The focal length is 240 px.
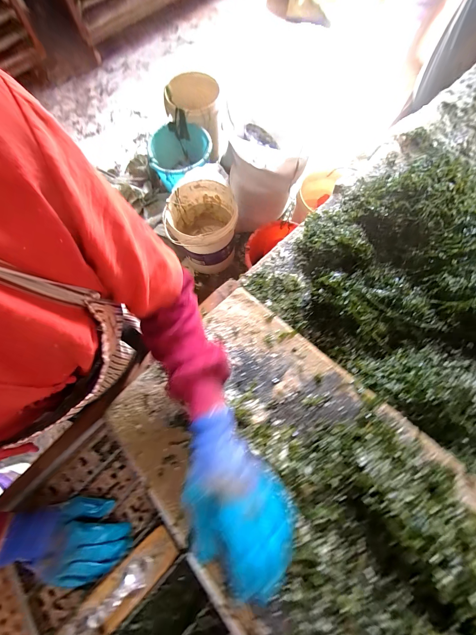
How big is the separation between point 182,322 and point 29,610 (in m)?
0.493

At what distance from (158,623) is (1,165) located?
55.1 centimetres

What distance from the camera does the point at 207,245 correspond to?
1.099 m

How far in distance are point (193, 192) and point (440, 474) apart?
1.303 m

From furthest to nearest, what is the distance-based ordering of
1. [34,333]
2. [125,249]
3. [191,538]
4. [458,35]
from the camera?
[458,35] > [191,538] > [125,249] > [34,333]

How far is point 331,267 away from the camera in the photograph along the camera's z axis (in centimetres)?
58.5

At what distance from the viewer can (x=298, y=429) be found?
39.4 centimetres

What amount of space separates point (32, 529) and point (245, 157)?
117.2 cm

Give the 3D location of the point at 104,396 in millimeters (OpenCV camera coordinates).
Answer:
(-280, 163, 505)

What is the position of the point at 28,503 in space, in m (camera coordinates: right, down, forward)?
(-0.369, 0.327, 0.425)

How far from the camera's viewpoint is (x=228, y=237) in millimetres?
1136

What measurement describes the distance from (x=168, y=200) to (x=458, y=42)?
46.84 inches

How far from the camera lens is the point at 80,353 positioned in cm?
21.9

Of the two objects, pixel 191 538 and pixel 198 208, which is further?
pixel 198 208

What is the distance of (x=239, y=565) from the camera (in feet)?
0.824

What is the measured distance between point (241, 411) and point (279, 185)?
0.961 metres

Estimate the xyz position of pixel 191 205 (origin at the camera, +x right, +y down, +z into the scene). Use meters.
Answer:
(-0.244, -0.586, 1.260)

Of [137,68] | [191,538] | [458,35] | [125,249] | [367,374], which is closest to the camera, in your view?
[125,249]

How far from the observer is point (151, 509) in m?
0.410

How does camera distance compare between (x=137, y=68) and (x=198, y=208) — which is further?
(x=137, y=68)

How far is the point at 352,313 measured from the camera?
0.523 metres

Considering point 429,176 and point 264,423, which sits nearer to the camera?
point 264,423

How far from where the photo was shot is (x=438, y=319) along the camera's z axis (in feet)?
1.691
